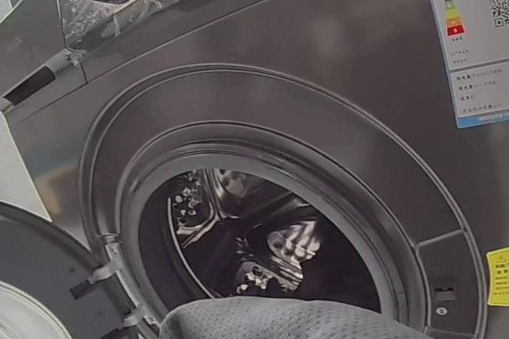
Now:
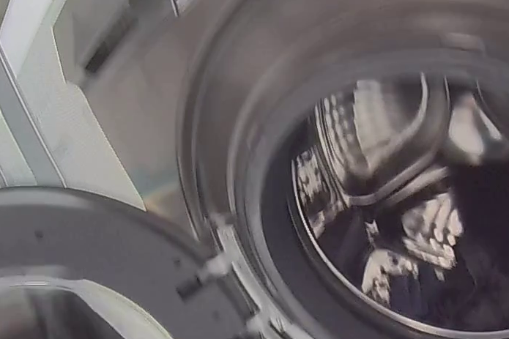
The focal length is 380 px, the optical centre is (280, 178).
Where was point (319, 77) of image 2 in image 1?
[183, 159]
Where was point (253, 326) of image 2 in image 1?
[130, 321]
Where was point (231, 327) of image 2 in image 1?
[112, 322]
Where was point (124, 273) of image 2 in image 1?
[29, 274]
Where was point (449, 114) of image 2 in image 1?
hidden
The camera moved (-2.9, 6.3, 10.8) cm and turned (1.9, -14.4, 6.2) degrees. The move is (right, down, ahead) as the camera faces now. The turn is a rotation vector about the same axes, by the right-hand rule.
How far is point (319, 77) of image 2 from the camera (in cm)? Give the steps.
Same point in image 1: (183, 159)
Lens distortion: small
Without the rotation = (183, 159) rotated by (-1.9, 14.4, -6.2) degrees = (280, 177)
Parallax in y = 177 − 77 = 100 px
Pixels from centre = 177 − 178 = -1 px
Depth = (focal length × move down − pixels from centre × move ahead) / parallax = (380 × 6.3 − (-1) × 10.8) / 100 = (2394 − (-10.8)) / 100 = 2404.8 / 100 = 24.0 cm
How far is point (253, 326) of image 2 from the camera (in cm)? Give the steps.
Same point in image 1: (130, 321)
Lens distortion: too large to triangulate
Depth by eye ≈ 37.4 cm
